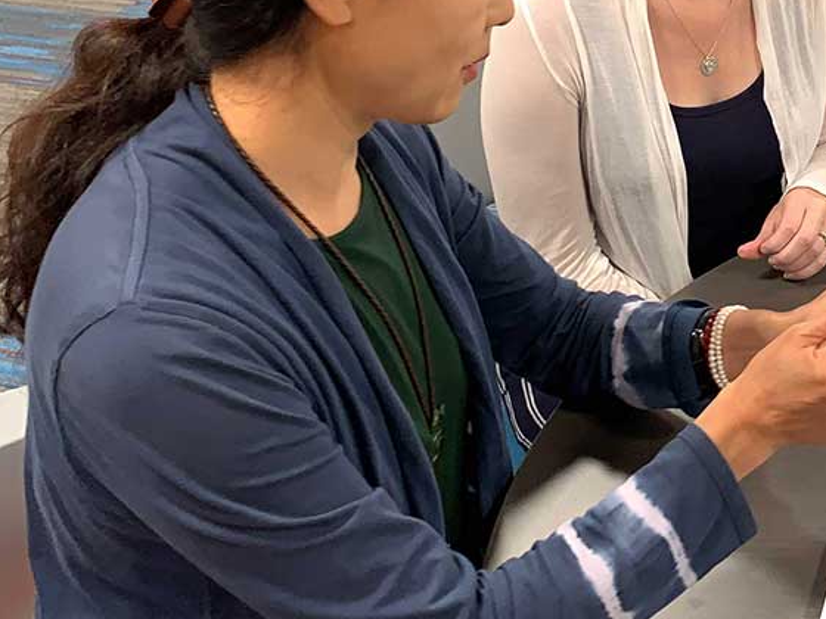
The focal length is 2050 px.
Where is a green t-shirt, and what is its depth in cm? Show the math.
Location: (403, 316)
Opposite edges: (362, 171), (459, 540)
Size in pixels = sqrt((459 - 362)**2 + (540 - 171)**2) = 382 px
True size ~ 28.7 cm
Depth = focal length * true size / size in pixels = 2050 * 28.7 / 382 = 154.0 cm
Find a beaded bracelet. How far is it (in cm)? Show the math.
Location: (719, 345)
Opposite edges: (717, 385), (723, 307)
Size in pixels = sqrt((723 - 717)**2 + (385 - 307)**2) = 78 px
True size ~ 6.1 cm
Depth = focal length * true size / size in pixels = 2050 * 6.1 / 78 = 160.3 cm
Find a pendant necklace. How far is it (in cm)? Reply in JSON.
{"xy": [711, 52], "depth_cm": 201.1}
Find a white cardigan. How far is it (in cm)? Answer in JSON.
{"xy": [620, 102], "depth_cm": 194.5}
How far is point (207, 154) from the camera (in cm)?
140.9
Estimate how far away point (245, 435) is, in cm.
132.2
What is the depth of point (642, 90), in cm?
195.1
